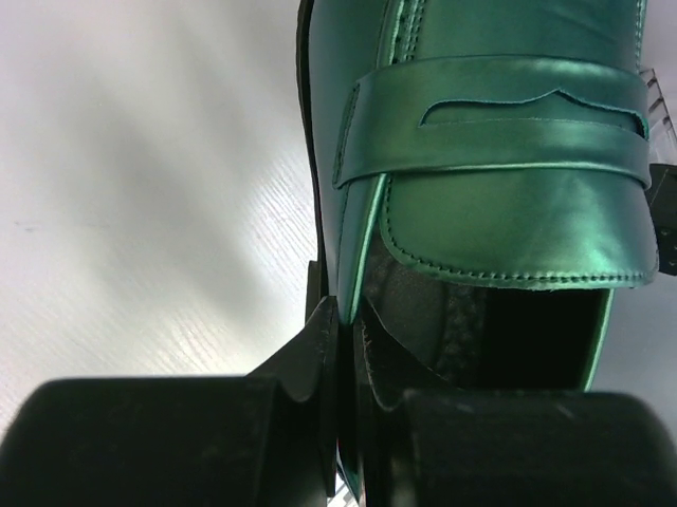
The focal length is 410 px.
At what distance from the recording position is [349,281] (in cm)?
11.4

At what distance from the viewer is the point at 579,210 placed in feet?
0.316

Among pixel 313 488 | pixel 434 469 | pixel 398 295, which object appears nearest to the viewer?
pixel 434 469

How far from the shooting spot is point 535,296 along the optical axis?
6.44 inches

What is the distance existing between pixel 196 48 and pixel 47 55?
3.46 inches

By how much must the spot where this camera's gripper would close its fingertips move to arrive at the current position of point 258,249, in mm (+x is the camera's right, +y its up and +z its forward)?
(-65, 22, 160)

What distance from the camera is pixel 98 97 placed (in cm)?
25.7

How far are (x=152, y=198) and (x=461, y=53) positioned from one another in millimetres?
232

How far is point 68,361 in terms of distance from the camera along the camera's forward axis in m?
0.255

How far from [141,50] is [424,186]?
252 mm

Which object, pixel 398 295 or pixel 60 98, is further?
pixel 60 98

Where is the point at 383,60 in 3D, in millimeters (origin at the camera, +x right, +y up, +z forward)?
(11, 52, 110)

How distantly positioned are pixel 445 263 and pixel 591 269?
0.033 m

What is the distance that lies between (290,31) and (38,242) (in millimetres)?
228

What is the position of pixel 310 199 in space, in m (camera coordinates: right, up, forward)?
(-0.027, 0.044, 0.328)

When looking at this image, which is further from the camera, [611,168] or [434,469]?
[611,168]

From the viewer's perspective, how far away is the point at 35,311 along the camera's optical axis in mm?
246

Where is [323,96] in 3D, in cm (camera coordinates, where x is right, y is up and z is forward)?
(-0.7, 5.1, 13.5)

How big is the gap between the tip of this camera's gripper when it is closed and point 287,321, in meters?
0.182

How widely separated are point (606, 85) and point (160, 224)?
259 mm

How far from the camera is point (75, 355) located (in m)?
0.256

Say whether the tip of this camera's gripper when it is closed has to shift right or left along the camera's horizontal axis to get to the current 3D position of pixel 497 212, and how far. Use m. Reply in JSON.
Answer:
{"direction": "right", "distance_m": 0.036}

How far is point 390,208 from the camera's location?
107mm

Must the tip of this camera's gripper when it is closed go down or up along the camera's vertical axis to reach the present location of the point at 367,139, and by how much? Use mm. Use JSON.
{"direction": "up", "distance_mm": 49}

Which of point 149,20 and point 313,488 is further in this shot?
point 149,20

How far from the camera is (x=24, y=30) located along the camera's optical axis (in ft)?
0.782

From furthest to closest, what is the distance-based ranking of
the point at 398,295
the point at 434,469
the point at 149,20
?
the point at 149,20, the point at 398,295, the point at 434,469
